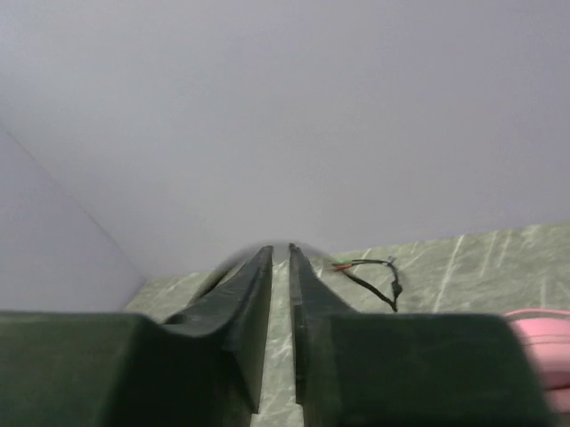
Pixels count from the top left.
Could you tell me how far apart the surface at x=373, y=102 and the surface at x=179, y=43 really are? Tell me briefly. It comes to 29.1 centimeters.
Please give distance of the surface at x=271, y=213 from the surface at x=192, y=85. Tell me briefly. Roughly 25.4 centimeters.
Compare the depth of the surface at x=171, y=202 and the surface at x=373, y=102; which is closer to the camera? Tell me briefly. The surface at x=373, y=102, by the look of it.
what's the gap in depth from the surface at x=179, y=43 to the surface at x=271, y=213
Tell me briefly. 15.0 centimeters, approximately.
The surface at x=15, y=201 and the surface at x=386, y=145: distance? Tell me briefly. 76.3 centimeters or so.
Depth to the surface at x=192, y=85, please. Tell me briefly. That's 54.0 centimeters.
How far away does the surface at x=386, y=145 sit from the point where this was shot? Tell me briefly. Roughly 49.6 centimeters.
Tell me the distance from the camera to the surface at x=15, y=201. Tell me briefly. 73.6 centimeters or so.
